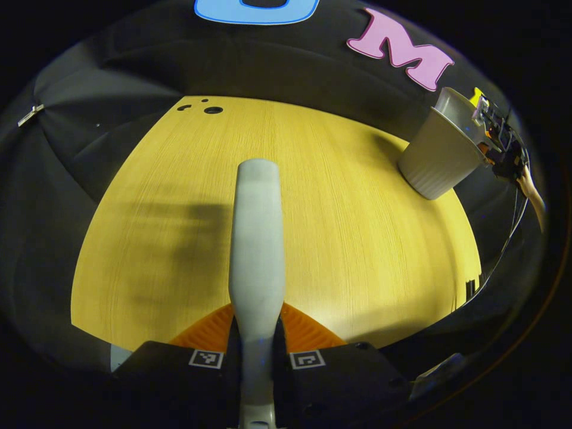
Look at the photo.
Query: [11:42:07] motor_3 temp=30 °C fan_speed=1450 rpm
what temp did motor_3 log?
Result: motor_3 logged a temp of 30 °c.
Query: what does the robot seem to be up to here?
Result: moving a long pale object over a table
Query: What's the range from the camera to the spot at (391, 330)?
Result: The camera's distance to the spot at (391, 330) comes out to 22.6 cm.
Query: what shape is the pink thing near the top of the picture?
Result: it's shaped like a letter m.
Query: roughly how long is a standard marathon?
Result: about 42.2 km, or 26.2 miles
Query: I'd like to know which is nearer the camera: the spot at (148, 251) or the wooden desktop at (350, 226).
Result: From the camera's viewpoint, the closer of the spot at (148, 251) and the wooden desktop at (350, 226) is the spot at (148, 251).
Query: is the spot at (258, 238) more distant from the lens than the spot at (210, 91)
Return a boolean.
Result: False
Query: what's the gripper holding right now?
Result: it looks to be holding a long, smooth grey-white object.
